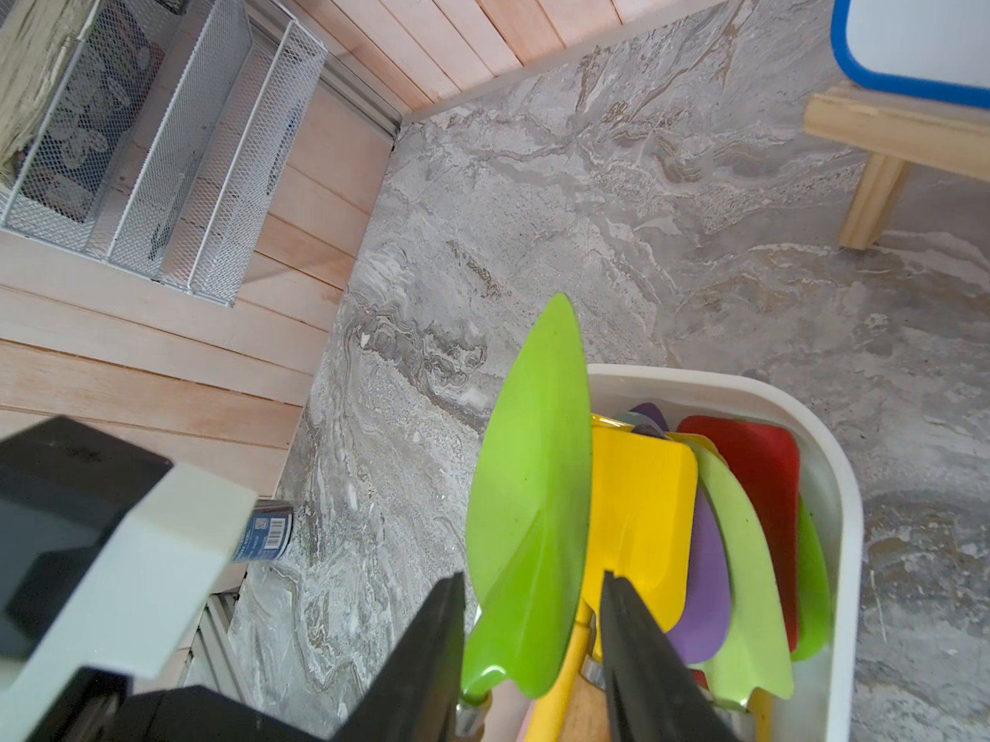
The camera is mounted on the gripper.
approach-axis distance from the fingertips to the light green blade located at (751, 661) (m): 0.039
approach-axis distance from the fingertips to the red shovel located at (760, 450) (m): 0.100
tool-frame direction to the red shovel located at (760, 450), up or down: down
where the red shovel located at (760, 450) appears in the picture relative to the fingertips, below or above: above
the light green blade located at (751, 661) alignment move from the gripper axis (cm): right 8.6, down 8.9
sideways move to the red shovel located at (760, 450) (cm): right 10.5
